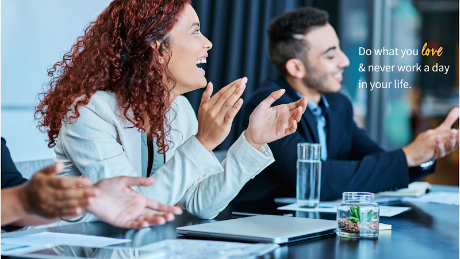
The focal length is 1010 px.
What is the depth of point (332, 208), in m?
2.36
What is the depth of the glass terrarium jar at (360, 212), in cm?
200.4
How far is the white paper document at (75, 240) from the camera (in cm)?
194.7
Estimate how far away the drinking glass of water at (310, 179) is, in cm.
244.6
